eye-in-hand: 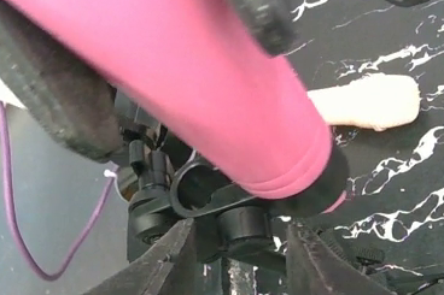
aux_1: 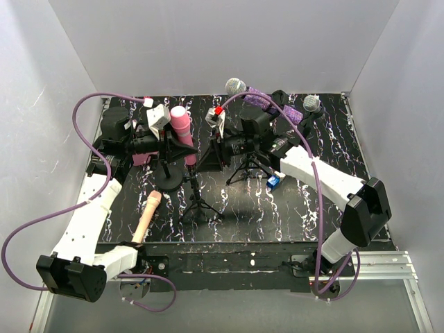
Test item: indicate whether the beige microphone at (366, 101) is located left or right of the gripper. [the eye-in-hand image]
Right.
